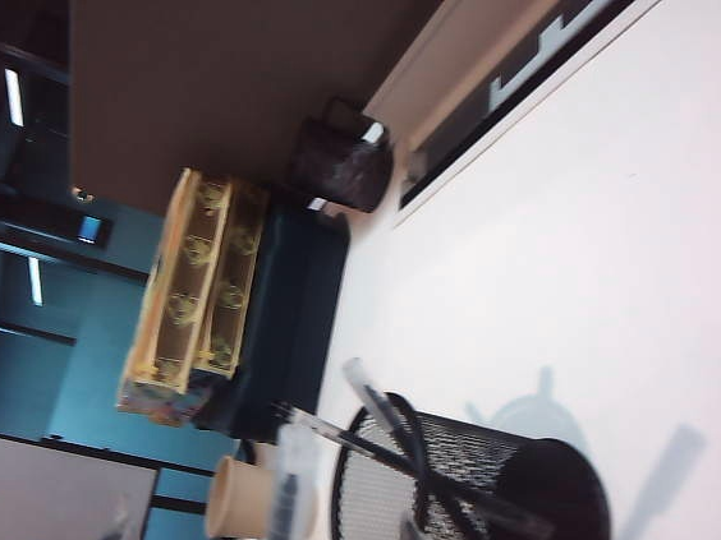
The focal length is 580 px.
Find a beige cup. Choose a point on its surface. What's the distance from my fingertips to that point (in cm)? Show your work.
Where the fingertips would meet: pixel (265, 530), depth ≈ 9.6 cm
Beige cup: pixel (239, 501), depth ≈ 52.9 cm
Ahead = object depth - fingertip depth = 52.9 - 9.6 = 43.3 cm
Right of the fingertips ≈ -6.4 cm
Down from the fingertips ≈ 14.2 cm
Straight-line distance = √(ahead² + right² + down²) = √(43.3² + (-6.4)² + 14.2²) = 46.0 cm
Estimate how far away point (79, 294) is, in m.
3.554
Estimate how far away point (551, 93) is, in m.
0.385
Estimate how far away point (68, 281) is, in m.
3.588
